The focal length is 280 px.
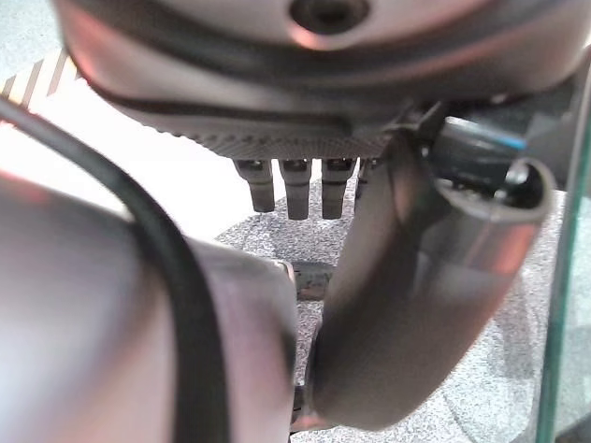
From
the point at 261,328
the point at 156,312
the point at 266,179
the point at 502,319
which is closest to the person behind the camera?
the point at 156,312

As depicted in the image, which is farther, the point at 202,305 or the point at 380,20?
the point at 202,305

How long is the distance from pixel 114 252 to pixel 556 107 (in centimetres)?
9.3

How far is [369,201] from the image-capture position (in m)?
0.068

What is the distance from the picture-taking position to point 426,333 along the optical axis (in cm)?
6.2

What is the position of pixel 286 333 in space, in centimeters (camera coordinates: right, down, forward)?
(-0.3, 4.6, 11.6)

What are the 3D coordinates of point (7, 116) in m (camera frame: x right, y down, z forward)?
(-0.095, -0.035, 0.097)

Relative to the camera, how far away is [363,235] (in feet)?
0.226

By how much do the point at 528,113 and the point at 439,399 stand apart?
1.936 ft

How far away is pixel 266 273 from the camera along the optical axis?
0.407 feet

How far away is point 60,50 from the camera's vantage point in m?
0.600

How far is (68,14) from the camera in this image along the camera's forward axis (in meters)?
0.049

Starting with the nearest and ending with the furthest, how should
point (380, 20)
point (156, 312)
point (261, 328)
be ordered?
point (380, 20) < point (156, 312) < point (261, 328)

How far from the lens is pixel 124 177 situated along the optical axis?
80 millimetres

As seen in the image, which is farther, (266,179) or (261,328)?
(266,179)

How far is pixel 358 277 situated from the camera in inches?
2.72

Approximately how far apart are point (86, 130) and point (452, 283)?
0.701m

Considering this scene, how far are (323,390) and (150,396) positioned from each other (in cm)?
4.9

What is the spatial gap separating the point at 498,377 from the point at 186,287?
63.9cm

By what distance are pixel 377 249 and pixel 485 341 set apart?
0.592 metres

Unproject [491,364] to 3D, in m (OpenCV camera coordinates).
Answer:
(0.359, 0.261, 0.496)

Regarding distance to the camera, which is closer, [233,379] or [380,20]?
[380,20]

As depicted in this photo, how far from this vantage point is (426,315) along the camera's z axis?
0.197ft
